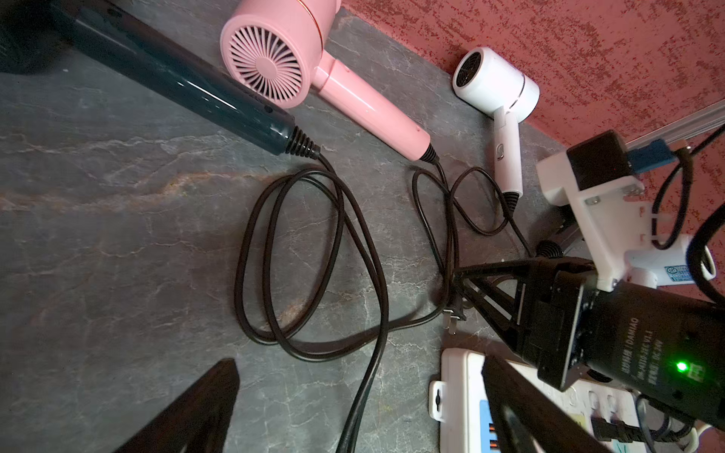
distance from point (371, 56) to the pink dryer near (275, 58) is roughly 0.177 m
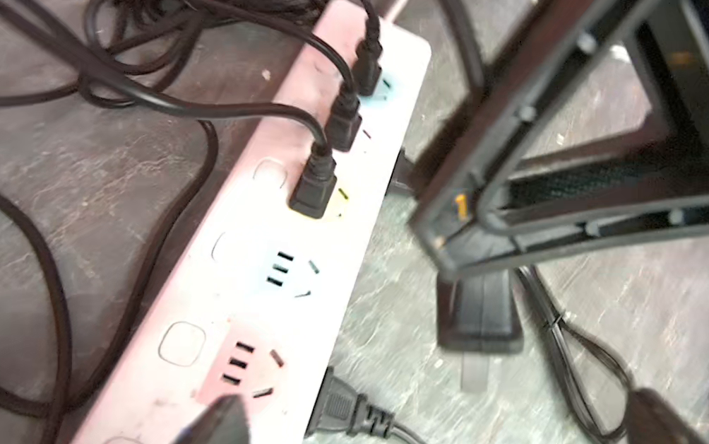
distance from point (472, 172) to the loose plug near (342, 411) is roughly 0.171 m
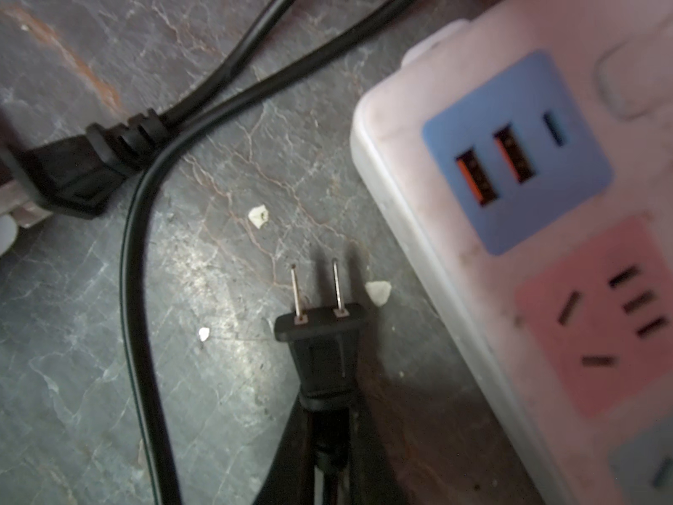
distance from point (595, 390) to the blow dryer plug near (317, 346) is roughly 0.068 m
